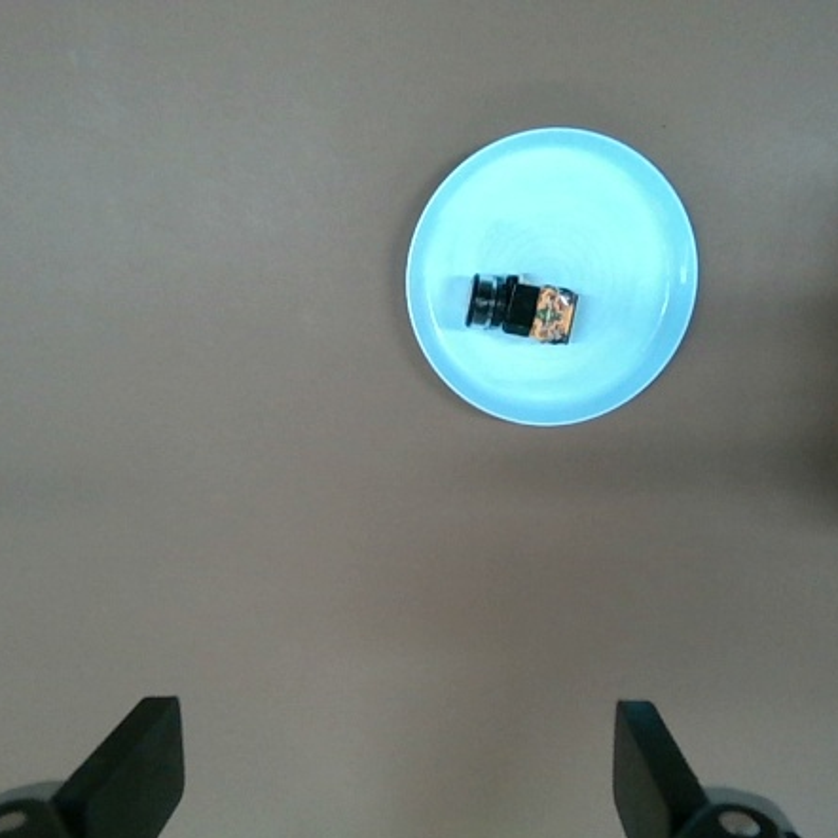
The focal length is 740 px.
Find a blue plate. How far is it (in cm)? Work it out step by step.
Pixel: (548, 207)
Edge pixels: (551, 129), (551, 425)
Apparent span = 425 − 129 = 296 px
Real span ≈ 18.6 cm
Depth = focal length × real span / apparent span = 740 × 18.6 / 296 = 46.5 cm
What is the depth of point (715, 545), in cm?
54.1
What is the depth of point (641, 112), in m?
0.459
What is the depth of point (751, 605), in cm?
55.5
